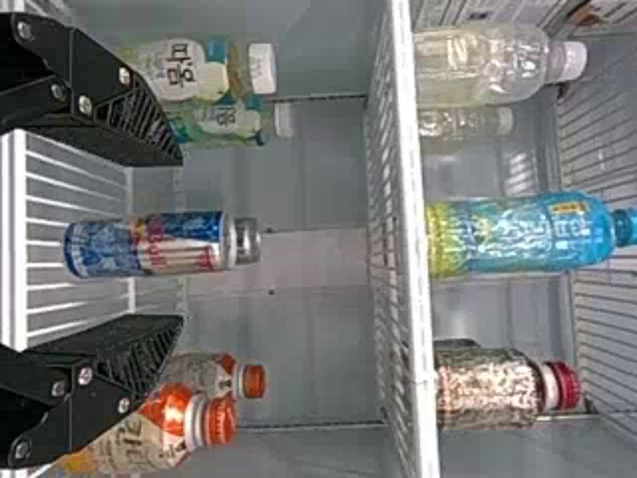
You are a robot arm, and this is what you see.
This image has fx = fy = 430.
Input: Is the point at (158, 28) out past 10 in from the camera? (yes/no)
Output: yes
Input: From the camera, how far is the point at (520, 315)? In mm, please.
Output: 629 mm
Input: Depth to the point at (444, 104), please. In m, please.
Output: 0.359 m
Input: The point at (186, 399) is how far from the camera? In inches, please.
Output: 13.8 in
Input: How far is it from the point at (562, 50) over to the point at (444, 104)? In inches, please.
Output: 3.8 in
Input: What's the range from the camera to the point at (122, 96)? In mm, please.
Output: 144 mm
